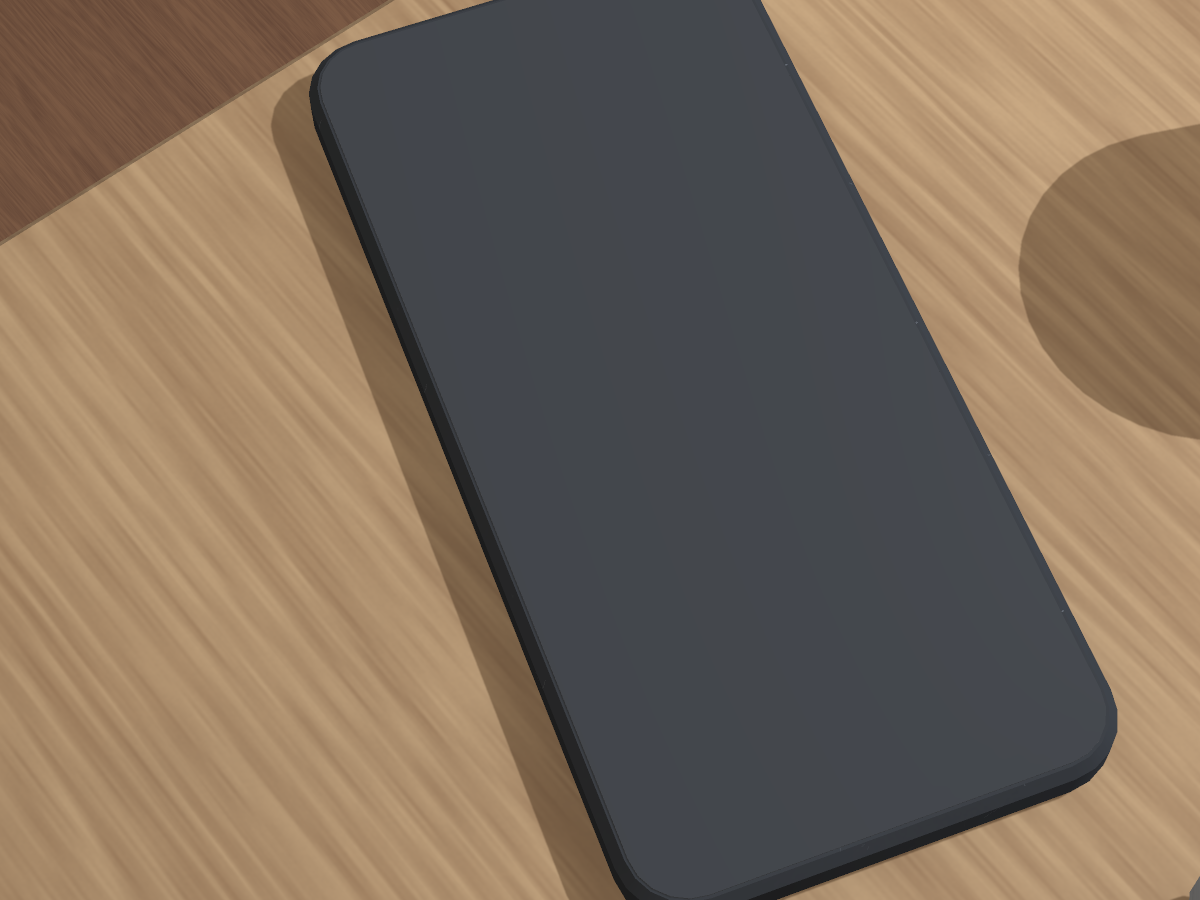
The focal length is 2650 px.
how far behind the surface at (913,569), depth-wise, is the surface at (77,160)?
1177mm.
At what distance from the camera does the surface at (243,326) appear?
415mm.
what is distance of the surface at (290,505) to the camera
400mm.
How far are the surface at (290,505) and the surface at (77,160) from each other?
1206mm.
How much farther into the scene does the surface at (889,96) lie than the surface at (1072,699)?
59mm.
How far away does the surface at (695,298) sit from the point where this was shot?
408mm.
